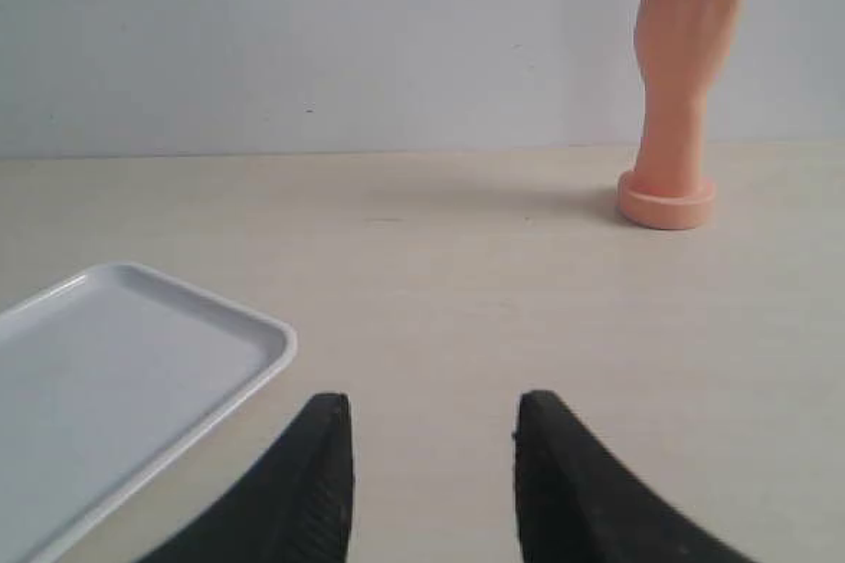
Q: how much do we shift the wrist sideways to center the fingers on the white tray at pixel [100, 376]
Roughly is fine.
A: 19 cm left
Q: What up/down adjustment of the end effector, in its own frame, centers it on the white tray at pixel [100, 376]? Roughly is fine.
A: 14 cm down
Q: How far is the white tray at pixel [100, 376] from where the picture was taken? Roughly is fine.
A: 42 cm
